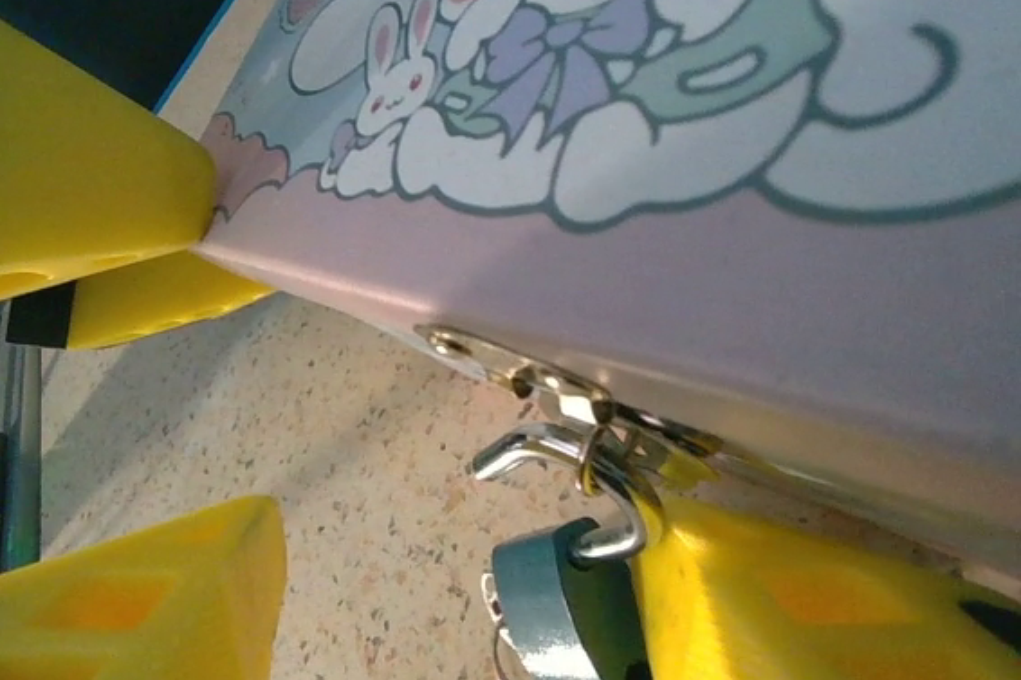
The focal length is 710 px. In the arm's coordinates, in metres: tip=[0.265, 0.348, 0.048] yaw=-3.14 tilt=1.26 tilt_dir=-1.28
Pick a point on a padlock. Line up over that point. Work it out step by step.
Padlock: at (561, 623)
Where the gripper would land: (507, 550)
Error right in the image ~ 0.006 m
Error up in the image ~ -0.010 m
Image right, in the arm's axes = (cos(yaw), sin(yaw)) = (cos(-3.14), sin(-3.14)) = (-1.000, -0.002)
Image up, in the arm's axes = (-sin(yaw), cos(yaw)) = (0.002, -1.000)
Move = error right * image right + error up * image up = 0.006 * (-1.000, -0.002) + (-0.010) * (0.002, -1.000) = (-0.006, 0.010) m
Goal = tip + move = (0.265, 0.348) + (-0.006, 0.010) = (0.259, 0.358) m
Length of the move = sqrt((-0.006)**2 + 0.010**2) = 0.012 m
Lined up to begin with (within 0.02 m)? 0.012 < 0.02, so yes
